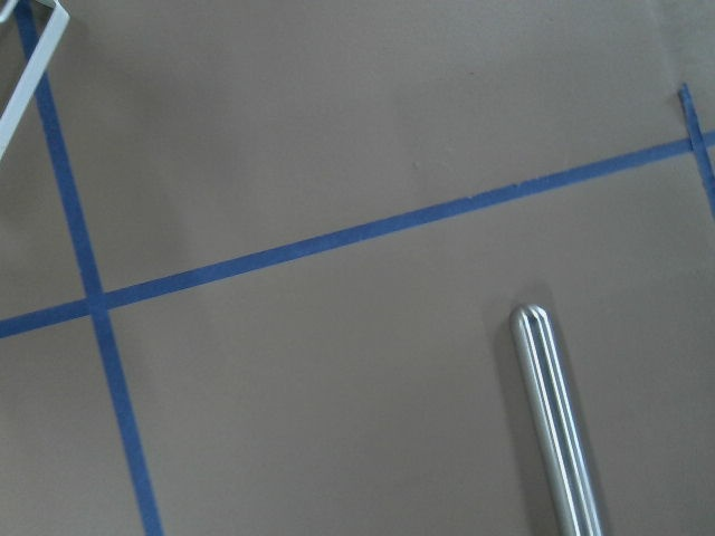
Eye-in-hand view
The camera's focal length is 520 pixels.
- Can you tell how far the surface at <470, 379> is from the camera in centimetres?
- approximately 32.7 cm
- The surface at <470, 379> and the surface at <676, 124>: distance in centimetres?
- approximately 22.4 cm
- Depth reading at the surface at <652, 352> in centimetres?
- approximately 34.1 cm
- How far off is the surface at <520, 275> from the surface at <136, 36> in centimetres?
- approximately 28.0 cm
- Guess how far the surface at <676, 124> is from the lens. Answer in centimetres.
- approximately 35.3 cm
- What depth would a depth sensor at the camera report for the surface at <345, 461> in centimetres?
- approximately 31.5 cm
